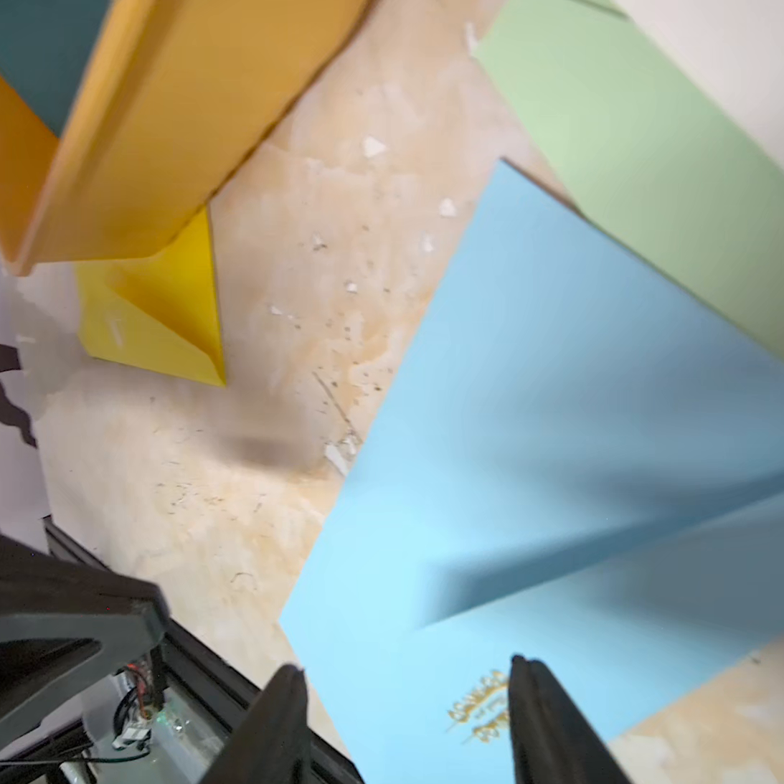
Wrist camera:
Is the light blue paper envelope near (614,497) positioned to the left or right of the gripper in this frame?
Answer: right
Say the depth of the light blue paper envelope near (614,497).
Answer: Roughly 11.9 cm.
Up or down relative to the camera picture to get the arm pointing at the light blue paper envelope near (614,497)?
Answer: In the picture, up.
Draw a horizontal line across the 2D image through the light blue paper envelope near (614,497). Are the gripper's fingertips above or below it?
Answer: In the 2D image, the gripper's fingertips are below the light blue paper envelope near (614,497).
